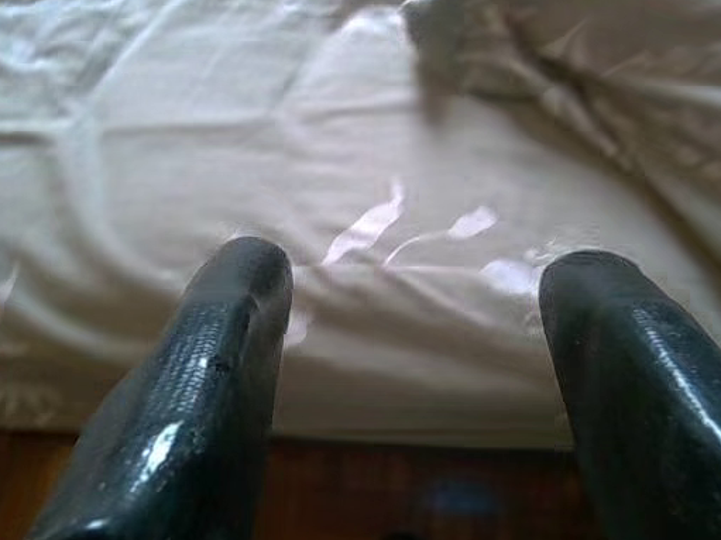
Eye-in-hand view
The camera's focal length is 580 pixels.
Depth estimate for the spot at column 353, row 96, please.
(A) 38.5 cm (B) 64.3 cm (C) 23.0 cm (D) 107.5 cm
A
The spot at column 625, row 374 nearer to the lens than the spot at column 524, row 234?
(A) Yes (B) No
A
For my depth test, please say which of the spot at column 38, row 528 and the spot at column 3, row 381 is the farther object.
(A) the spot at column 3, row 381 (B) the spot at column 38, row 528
A
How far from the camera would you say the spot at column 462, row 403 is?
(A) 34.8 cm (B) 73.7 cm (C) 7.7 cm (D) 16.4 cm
A
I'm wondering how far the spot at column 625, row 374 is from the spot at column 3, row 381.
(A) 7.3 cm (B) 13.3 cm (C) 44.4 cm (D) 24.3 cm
C
